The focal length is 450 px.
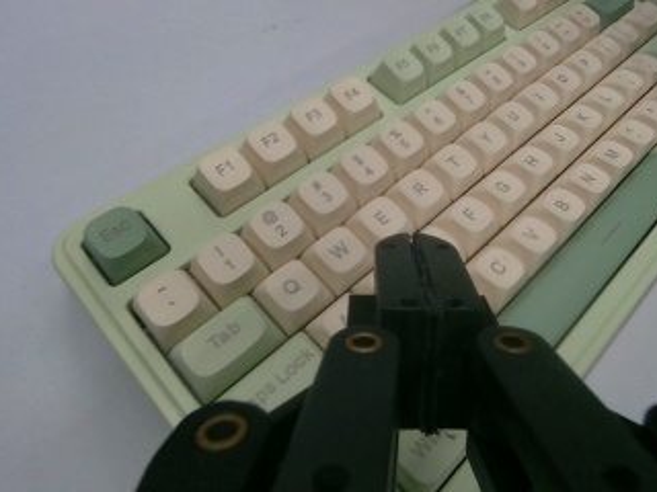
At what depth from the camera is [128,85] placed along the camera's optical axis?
23.1 cm

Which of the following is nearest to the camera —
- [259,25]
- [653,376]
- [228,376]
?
[228,376]

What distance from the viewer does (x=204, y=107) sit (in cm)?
22.2

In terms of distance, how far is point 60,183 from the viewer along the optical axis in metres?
0.196

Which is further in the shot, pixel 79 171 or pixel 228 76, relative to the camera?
pixel 228 76

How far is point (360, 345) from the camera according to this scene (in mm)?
73

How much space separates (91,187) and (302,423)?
175 millimetres

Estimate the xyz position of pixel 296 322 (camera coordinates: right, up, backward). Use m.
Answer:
(-0.009, -0.022, -0.130)

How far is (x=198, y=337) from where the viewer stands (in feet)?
0.405

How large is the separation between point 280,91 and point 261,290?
0.132 metres

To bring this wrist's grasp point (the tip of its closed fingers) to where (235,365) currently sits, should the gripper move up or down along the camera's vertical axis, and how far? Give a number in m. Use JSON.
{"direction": "down", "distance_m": 0.024}

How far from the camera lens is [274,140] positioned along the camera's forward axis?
0.511ft

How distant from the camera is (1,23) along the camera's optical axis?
0.853 feet

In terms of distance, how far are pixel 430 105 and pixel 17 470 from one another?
17.9 cm

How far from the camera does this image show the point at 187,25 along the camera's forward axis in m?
0.260

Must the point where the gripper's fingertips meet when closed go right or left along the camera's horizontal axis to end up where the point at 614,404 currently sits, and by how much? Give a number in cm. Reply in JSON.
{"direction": "right", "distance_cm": 7.7}

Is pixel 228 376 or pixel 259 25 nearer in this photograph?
pixel 228 376

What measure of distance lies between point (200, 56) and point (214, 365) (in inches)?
7.33

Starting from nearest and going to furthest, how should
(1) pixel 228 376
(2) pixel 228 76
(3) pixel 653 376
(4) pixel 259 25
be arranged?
(1) pixel 228 376, (3) pixel 653 376, (2) pixel 228 76, (4) pixel 259 25

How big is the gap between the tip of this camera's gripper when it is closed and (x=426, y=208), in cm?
4.5

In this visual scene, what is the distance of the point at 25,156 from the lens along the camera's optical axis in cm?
20.5

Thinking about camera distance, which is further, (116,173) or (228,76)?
(228,76)

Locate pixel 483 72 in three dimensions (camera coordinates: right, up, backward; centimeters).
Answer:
(6.5, 7.3, -18.2)

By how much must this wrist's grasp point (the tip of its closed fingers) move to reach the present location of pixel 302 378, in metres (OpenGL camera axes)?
(-0.025, -0.027, -0.006)

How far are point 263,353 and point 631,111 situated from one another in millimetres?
184

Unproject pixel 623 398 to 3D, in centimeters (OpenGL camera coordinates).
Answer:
(9.9, -5.2, -14.2)

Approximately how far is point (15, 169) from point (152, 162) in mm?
57
